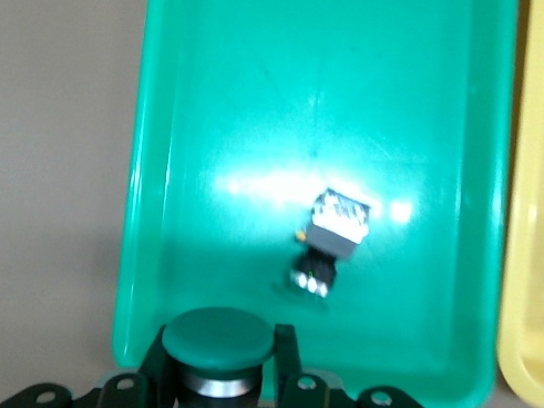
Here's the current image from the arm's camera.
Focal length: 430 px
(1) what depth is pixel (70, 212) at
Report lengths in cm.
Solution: roughly 31.2 cm
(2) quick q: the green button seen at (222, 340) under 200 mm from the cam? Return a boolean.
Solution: true
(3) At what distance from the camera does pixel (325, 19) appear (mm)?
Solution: roughly 314 mm
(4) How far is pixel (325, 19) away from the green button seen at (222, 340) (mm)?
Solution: roughly 259 mm
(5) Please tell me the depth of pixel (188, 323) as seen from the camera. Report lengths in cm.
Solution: roughly 14.6 cm
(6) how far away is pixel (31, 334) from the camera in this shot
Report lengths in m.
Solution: roughly 0.309 m
